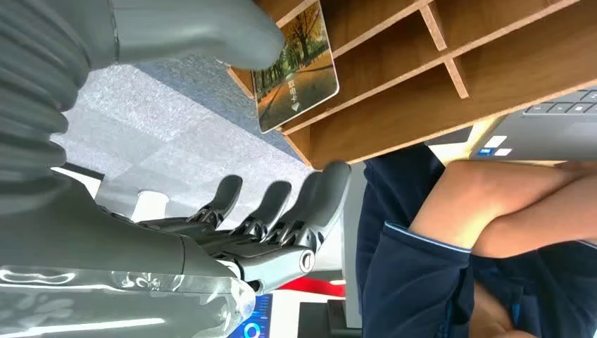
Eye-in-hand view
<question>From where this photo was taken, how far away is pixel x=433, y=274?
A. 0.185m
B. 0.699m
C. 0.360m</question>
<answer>C</answer>
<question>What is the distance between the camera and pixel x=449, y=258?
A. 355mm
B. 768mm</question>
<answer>A</answer>
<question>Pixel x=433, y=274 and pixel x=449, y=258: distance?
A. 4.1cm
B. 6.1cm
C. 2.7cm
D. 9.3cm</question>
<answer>C</answer>
